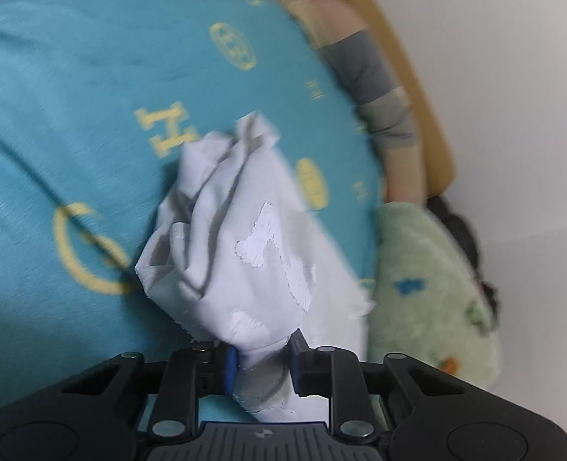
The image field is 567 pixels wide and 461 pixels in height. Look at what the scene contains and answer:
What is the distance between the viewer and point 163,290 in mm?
137

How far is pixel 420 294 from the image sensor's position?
47.5cm

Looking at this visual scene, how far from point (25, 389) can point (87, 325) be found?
0.049 metres

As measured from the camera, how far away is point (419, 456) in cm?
4.6

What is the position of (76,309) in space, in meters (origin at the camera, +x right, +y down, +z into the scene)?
(-0.104, 0.038, 0.134)

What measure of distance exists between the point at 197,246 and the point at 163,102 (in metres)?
0.145

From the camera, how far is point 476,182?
109.6 centimetres

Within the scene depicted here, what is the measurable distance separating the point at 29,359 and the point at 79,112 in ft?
0.476

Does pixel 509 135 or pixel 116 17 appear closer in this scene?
pixel 116 17

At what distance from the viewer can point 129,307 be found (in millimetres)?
161

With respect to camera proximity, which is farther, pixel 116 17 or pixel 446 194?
pixel 446 194

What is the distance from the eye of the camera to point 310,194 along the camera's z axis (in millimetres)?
392

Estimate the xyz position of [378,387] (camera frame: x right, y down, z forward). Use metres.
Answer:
(0.030, 0.048, 0.089)

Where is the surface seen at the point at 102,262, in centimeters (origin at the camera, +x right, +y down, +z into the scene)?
(-9.8, 1.6, 15.4)

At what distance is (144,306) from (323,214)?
0.280 metres

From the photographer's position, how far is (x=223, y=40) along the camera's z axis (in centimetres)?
32.5

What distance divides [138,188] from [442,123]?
114.1cm

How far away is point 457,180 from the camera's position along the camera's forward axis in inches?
44.20

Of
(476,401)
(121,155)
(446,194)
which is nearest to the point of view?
(476,401)

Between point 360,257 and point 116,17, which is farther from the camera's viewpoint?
point 360,257

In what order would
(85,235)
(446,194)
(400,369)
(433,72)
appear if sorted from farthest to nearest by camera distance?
(446,194)
(433,72)
(85,235)
(400,369)

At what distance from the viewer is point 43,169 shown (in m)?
0.134

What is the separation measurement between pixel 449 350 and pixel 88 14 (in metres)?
0.592
